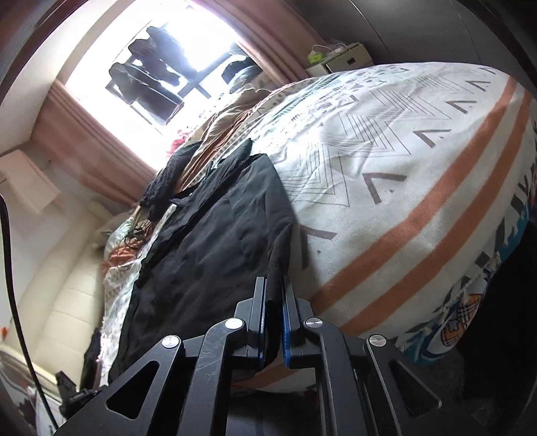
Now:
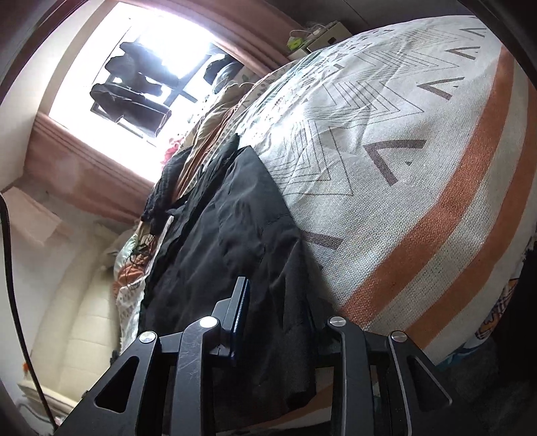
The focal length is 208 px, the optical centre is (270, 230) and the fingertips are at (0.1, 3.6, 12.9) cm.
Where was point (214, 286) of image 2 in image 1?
[228, 265]
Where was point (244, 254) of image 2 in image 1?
[257, 239]
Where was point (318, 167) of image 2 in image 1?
[326, 183]
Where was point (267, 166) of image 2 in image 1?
[281, 175]
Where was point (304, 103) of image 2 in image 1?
[320, 127]
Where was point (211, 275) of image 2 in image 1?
[226, 257]
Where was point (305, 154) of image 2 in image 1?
[318, 172]
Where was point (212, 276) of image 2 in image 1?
[227, 258]
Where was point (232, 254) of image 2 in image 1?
[247, 240]
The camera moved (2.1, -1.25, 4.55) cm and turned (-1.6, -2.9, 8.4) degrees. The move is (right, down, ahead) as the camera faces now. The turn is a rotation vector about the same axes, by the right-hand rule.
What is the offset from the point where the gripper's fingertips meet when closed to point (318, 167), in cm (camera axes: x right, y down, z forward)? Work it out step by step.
In image 1: (326, 183)
Lens distortion: small
Corrected for the turn = (326, 183) rotated by (1.6, 2.9, -8.4) degrees = (330, 168)
Parallax in x = 330 - 318 = 12 px
Pixels from centre = 330 - 270 = 60 px
Depth = (focal length * move right - pixels from centre * move ahead) / parallax = (208 * 2.1 - 60 * 4.55) / 12 = (436.8 - 273) / 12 = 163.8 / 12 = 13.7 cm
Right of the camera: about 3.3 cm
Down from the camera: about -4.4 cm
From the fingertips = (right, down, depth) - fingertips = (3.3, -4.4, 13.7) - (0.1, 3.6, 12.9) = (3.2, -8.0, 0.8) cm
Between the fingers? no
